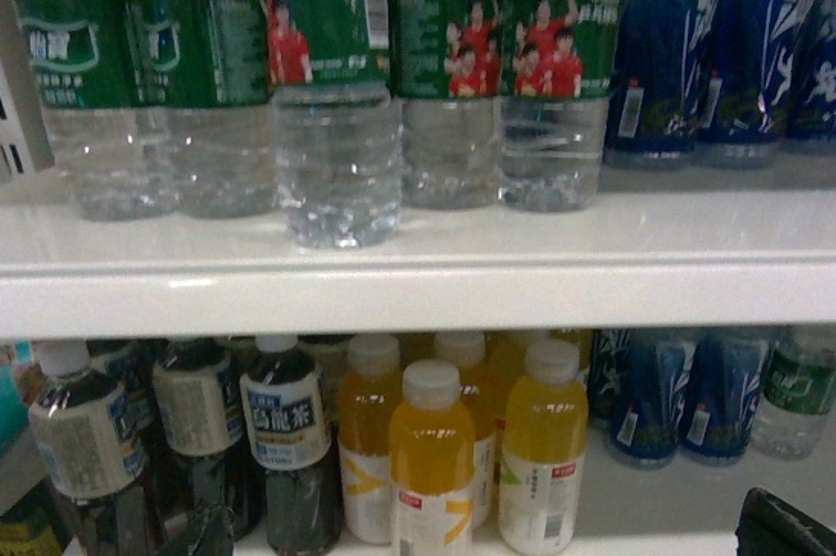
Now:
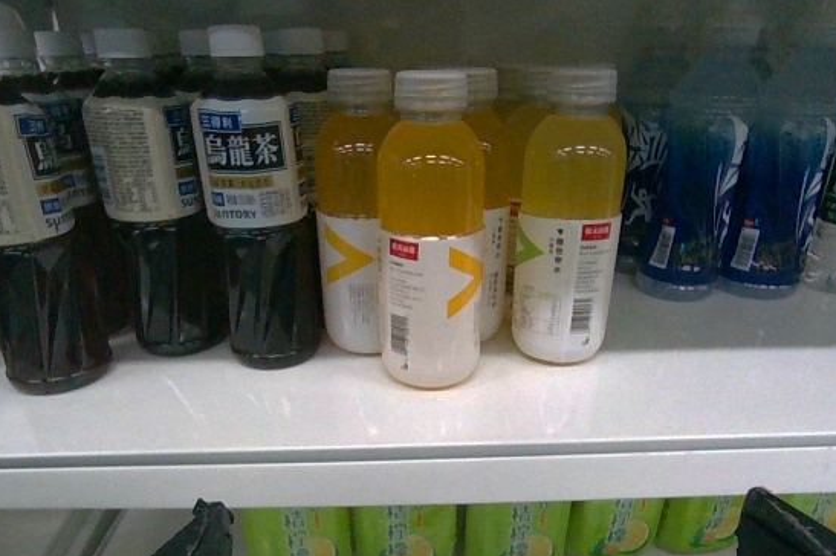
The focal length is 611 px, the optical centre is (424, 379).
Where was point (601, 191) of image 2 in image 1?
[567, 440]
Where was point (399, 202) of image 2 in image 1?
[407, 466]
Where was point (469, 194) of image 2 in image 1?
[462, 457]
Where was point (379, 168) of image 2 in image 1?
[390, 431]
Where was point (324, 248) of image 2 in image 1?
[345, 471]
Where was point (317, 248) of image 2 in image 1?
[339, 468]
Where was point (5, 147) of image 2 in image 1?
[100, 431]
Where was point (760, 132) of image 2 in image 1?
[708, 340]
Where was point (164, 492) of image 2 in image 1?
out of view
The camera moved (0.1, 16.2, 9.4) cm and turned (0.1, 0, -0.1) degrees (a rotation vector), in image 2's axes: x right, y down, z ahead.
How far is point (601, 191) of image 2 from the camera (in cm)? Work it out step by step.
Same point in image 1: (567, 440)
Lens distortion: small
Without the rotation = (567, 440) rotated by (-0.1, 0, 0.1) degrees = (567, 441)
Disparity in y = 441 - 191 = 250 px
Pixels from centre = 441 - 379 = 62 px
Depth = (focal length · move down - pixels from centre · move ahead) / disparity = (611 · 16.2 - 62 · 9.4) / 250 = (9898.2 - 582.8) / 250 = 9315.4 / 250 = 37.3 cm
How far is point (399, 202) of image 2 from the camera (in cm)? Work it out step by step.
Same point in image 1: (407, 466)
Lens distortion: small
Without the rotation = (407, 466) rotated by (-0.1, 0, 0.1) degrees = (407, 467)
Disparity in y = 467 - 202 = 265 px
Pixels from centre = 467 - 379 = 88 px
Depth = (focal length · move down - pixels from centre · move ahead) / disparity = (611 · 16.2 - 88 · 9.4) / 265 = (9898.2 - 827.2) / 265 = 9071 / 265 = 34.2 cm
